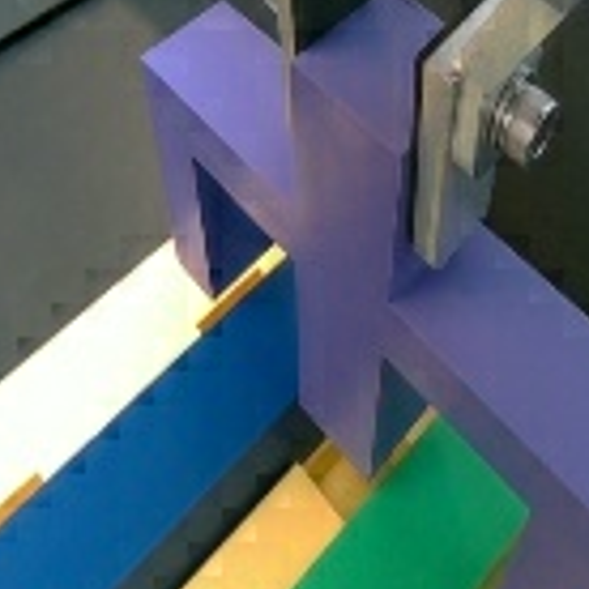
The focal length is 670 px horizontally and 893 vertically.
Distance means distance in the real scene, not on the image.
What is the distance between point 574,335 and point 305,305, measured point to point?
71 millimeters

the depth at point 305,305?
183 millimeters

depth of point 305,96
140 millimeters

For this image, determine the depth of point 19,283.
357 millimeters

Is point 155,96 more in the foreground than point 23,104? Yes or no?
yes

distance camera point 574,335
145 millimeters

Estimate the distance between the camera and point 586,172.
284 millimeters

